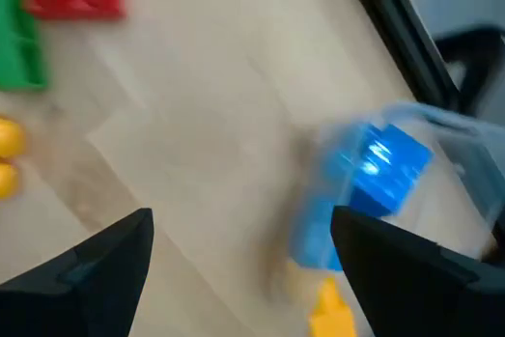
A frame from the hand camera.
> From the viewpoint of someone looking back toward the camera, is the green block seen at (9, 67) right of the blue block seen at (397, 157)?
yes
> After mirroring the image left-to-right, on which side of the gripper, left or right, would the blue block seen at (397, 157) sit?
left
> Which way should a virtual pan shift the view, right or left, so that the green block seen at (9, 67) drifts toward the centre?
left
